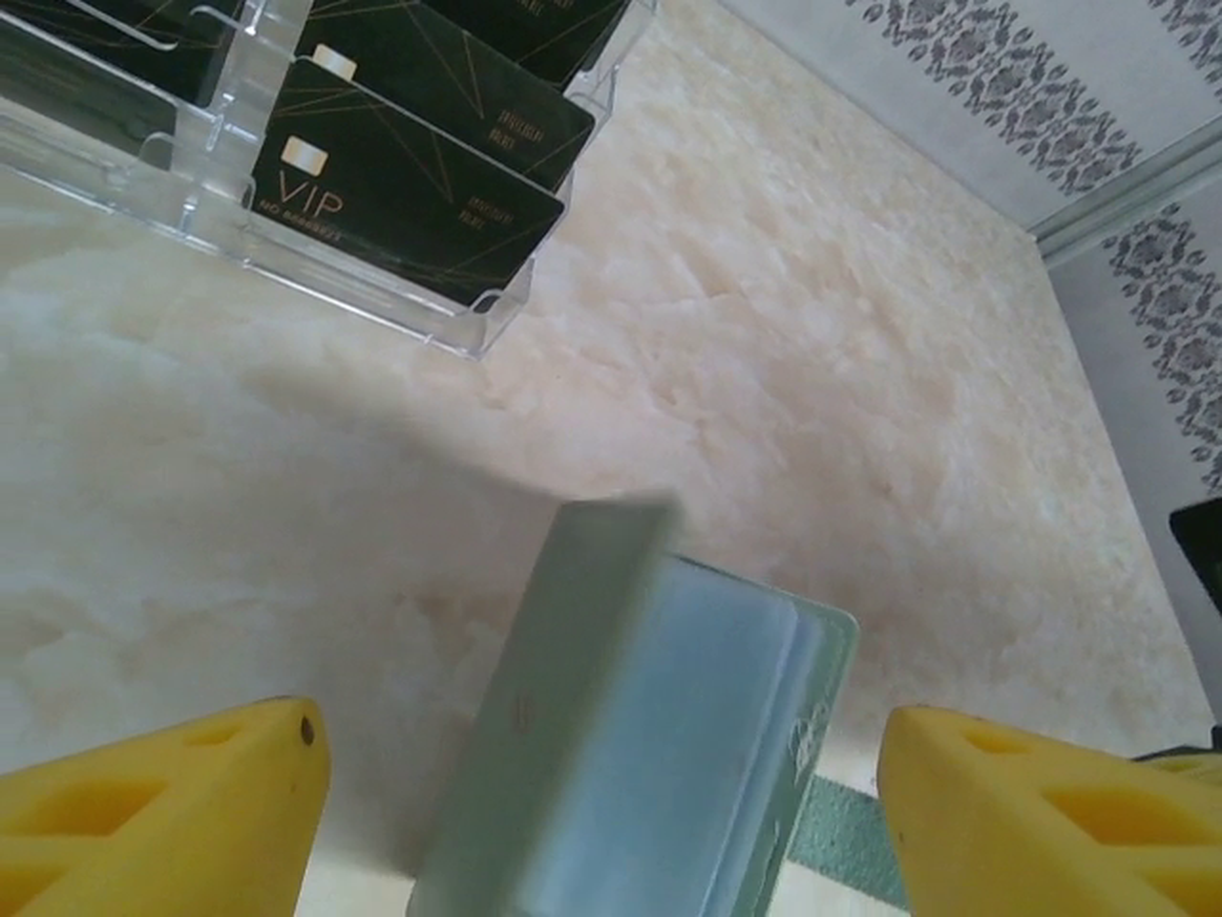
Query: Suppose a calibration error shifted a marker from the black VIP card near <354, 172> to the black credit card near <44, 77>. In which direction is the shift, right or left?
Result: Left
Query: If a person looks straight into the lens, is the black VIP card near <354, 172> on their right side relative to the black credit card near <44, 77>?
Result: No
